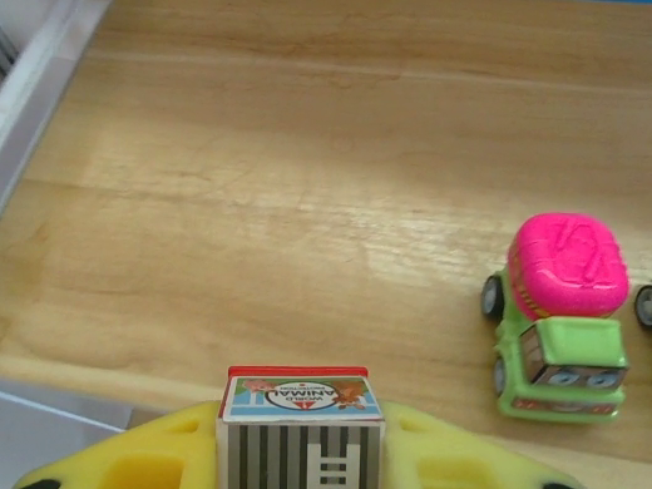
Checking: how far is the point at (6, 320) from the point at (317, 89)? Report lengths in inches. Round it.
6 inches

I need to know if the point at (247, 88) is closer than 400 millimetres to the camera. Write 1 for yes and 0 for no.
1

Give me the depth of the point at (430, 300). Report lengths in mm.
158 millimetres

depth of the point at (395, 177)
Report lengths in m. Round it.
0.18 metres

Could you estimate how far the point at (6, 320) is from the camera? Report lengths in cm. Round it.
16 centimetres

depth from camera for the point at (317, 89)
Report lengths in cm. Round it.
20 centimetres

